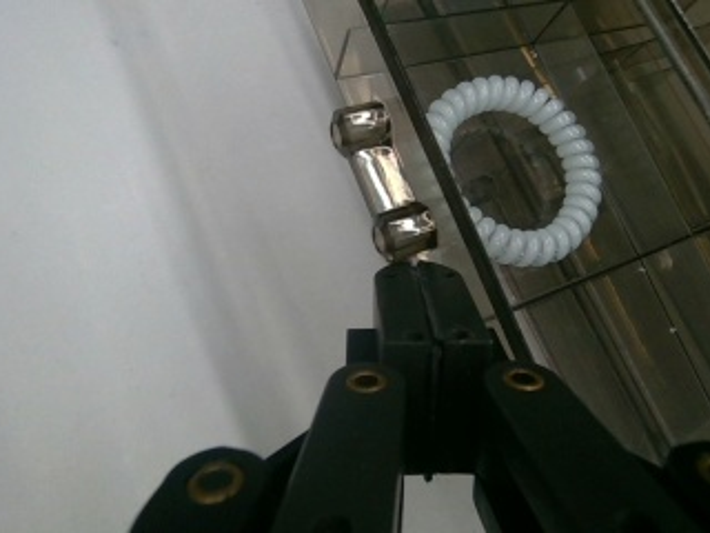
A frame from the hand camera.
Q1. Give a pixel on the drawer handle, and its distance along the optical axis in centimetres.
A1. (384,180), 11 cm

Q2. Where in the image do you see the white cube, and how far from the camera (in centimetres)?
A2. not visible

